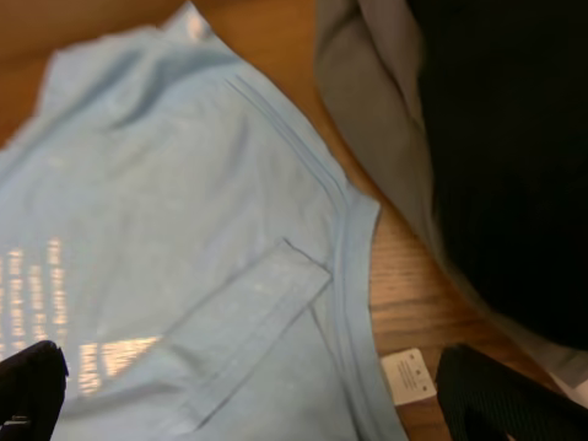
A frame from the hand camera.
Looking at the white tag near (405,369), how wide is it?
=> about 2.3 centimetres
